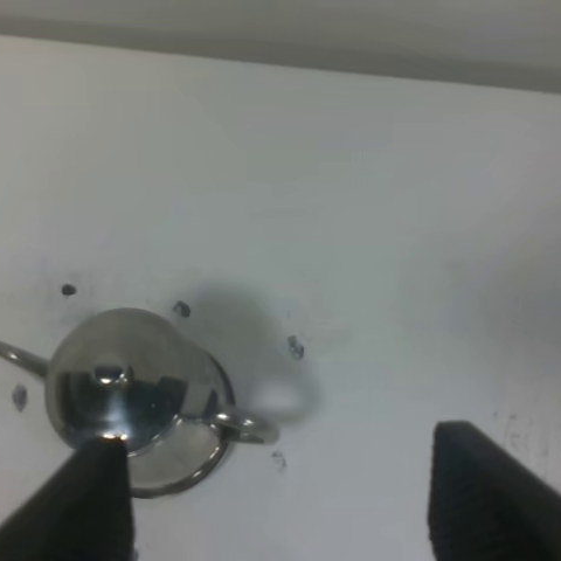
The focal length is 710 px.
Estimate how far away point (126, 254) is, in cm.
46.3
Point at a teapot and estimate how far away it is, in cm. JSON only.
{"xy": [124, 392], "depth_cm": 32.4}
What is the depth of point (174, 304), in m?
0.446
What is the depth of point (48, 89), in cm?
52.3
